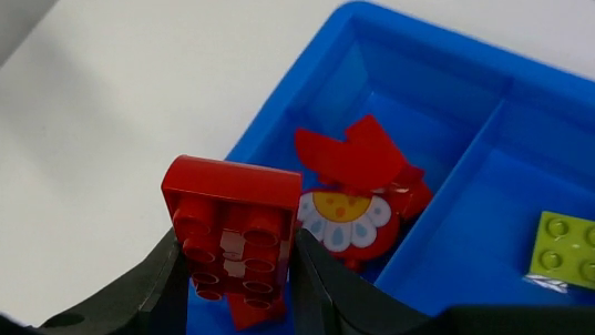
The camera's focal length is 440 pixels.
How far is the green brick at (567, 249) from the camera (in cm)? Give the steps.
Actual size ≈ 3.0 cm
Edge pixels: (561, 280), (574, 218)
Apparent size = √((574 − 561)² + (280 − 218)²) = 63 px
Distance = focal length × actual size ÷ apparent size = 440 × 3.0 ÷ 63 = 21.0 cm
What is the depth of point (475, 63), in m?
0.190
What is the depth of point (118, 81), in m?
0.392
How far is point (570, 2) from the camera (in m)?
0.266
